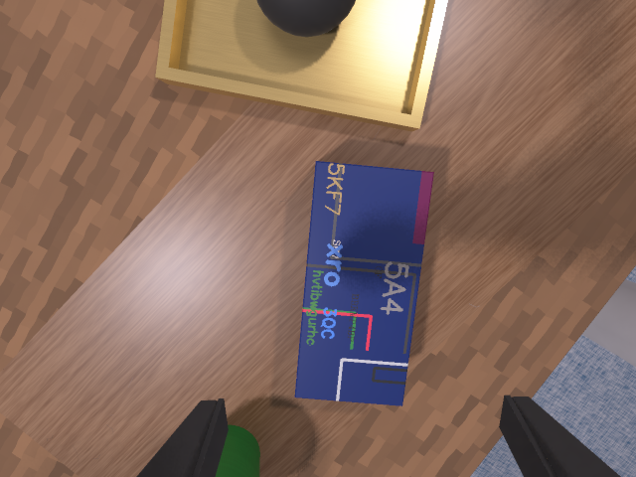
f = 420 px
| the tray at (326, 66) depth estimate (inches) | 11.5 |
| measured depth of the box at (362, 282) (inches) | 10.2 |
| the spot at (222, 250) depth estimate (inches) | 12.4 |
